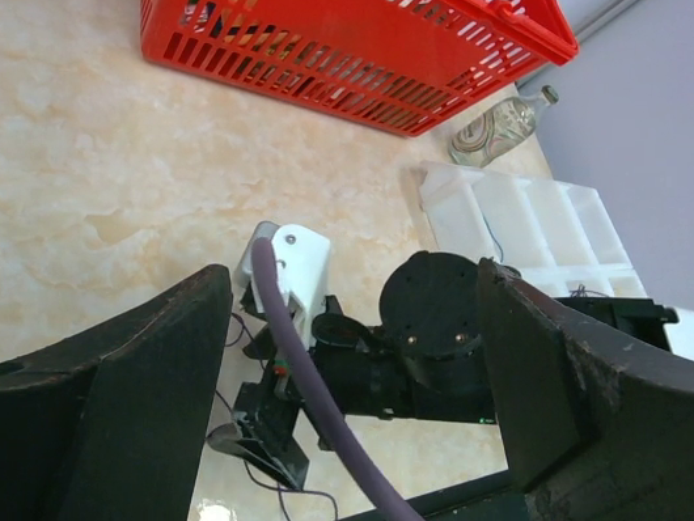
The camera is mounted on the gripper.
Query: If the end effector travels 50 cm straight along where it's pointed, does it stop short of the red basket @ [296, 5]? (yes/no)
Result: no
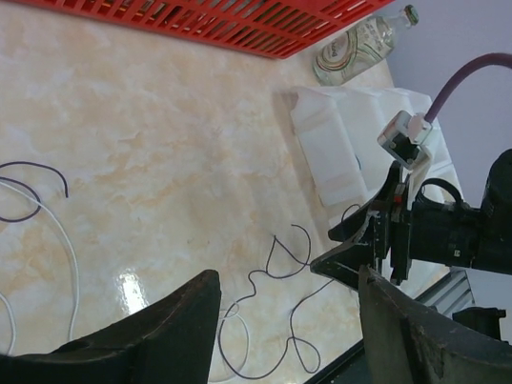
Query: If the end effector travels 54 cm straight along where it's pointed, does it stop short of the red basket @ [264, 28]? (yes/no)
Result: no
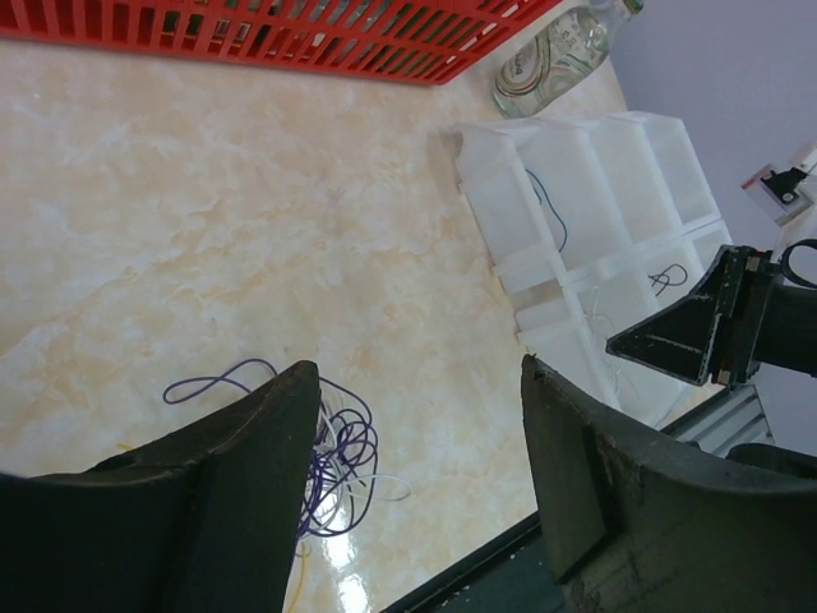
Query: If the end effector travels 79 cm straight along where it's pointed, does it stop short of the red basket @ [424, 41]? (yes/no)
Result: no
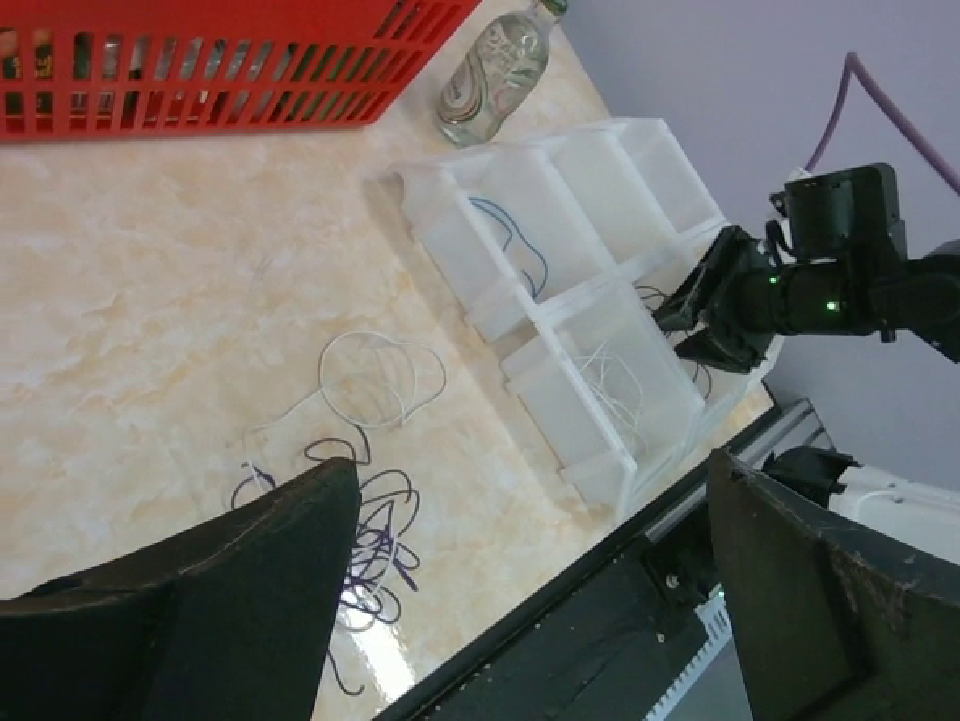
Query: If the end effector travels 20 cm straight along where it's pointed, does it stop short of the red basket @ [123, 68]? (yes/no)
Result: yes
